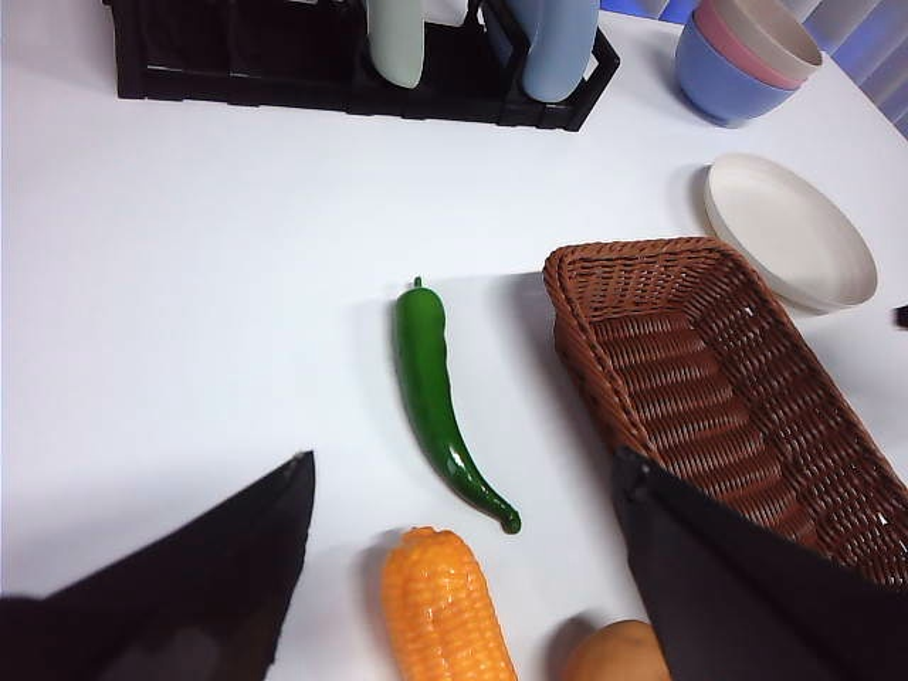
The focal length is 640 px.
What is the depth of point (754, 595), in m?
0.081
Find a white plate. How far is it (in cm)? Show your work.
Position in the image: (788, 231)
Edges: (714, 162), (862, 303)
Span in the image = sqrt((862 - 714)^2 + (303 - 162)^2) = 204 px
Physical span ≈ 19.9 cm
Depth = focal length * physical span / span in the image = 640 * 19.9 / 204 = 62.4 cm
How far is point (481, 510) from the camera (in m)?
0.371
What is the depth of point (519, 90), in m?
0.581
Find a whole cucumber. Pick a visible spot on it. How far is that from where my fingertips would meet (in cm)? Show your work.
Where the fingertips would meet: pixel (464, 471), depth ≈ 13.3 cm
Whole cucumber: pixel (437, 405), depth ≈ 37.9 cm
Ahead = object depth - fingertip depth = 37.9 - 13.3 = 24.6 cm
Right of the fingertips ≈ -1.6 cm
Down from the fingertips ≈ 1.1 cm
Distance = sqrt(ahead^2 + right^2 + down^2) = sqrt(24.6^2 + (-1.6)^2 + 1.1^2) = 24.7 cm
